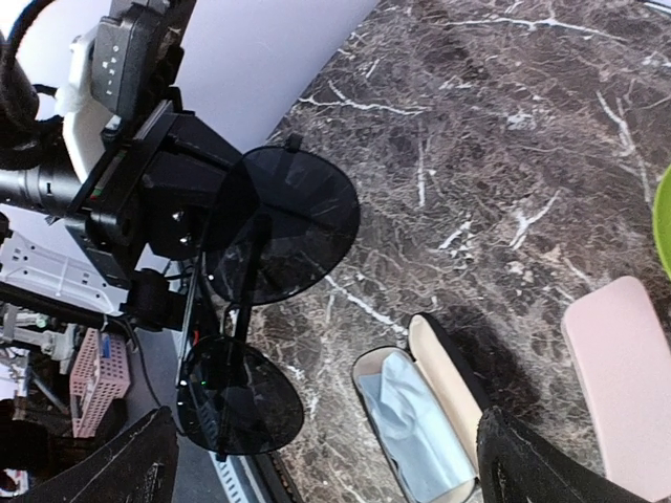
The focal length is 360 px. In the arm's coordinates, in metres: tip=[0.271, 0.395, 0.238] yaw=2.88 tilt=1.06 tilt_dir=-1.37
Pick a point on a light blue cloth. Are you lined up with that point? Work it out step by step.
Light blue cloth: pixel (417, 435)
Spot straight below the gripper: (500, 409)
Gap right in the picture ≈ -0.068 m
Gap up in the picture ≈ -0.015 m
Picture right, in the arm's axes = (cos(yaw), sin(yaw)) = (cos(2.88), sin(2.88)) = (-0.966, 0.259)
Picture up, in the arm's axes = (-sin(yaw), cos(yaw)) = (-0.259, -0.966)
Move = gap right × picture right + gap up × picture up = -0.068 × (-0.966, 0.259) + (-0.015) × (-0.259, -0.966) = (0.070, -0.003) m
Goal = tip + move = (0.271, 0.395) + (0.070, -0.003) = (0.341, 0.392) m
Distance to move = √(0.070² + (-0.003)²) = 0.070 m
Lined up (within 0.02 m)? 0.070 ≥ 0.02, so no
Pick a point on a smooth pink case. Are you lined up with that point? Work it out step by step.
Smooth pink case: pixel (611, 329)
Spot straight below the gripper: (500, 409)
Gap right in the picture ≈ 0.098 m
Gap up in the picture ≈ 0.041 m
Picture right, in the arm's axes = (cos(yaw), sin(yaw)) = (cos(2.88), sin(2.88)) = (-0.966, 0.259)
Picture up, in the arm's axes = (-sin(yaw), cos(yaw)) = (-0.259, -0.966)
Move = gap right × picture right + gap up × picture up = 0.098 × (-0.966, 0.259) + 0.041 × (-0.259, -0.966) = (-0.105, -0.014) m
Goal = tip + move = (0.271, 0.395) + (-0.105, -0.014) = (0.166, 0.381) m
Distance to move = √((-0.105)² + (-0.014)²) = 0.106 m
Lined up (within 0.02 m)? 0.106 ≥ 0.02, so no
